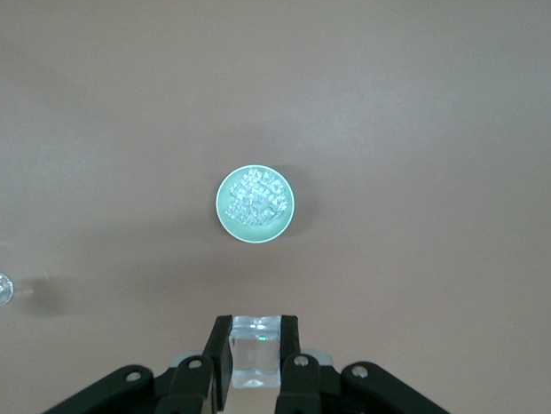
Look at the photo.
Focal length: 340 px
> Depth of the pale green bowl at (255, 205) from the viewer (centimeters)?
About 61.1 centimetres
> How far does the camera sit from the spot at (172, 233) (centimeters)?
About 65.5 centimetres
> Find the distance between the spot at (223, 240) and the camera. Answer in centimeters.
About 65.2 centimetres
> what is distance between the pale green bowl at (255, 205) and the spot at (223, 240)
Answer in centimeters.
About 10.0 centimetres
> At what distance from the camera does the spot at (247, 59) appear (centimeters)?
About 60.5 centimetres
> The spot at (319, 382) and the spot at (350, 332): which of them is farther from the lens?
The spot at (350, 332)
> Distance from the spot at (442, 324) to the spot at (319, 382) (centimeters)?
About 64.9 centimetres
> Is the spot at (335, 186) less than 100 centimetres out from the lens?
Yes
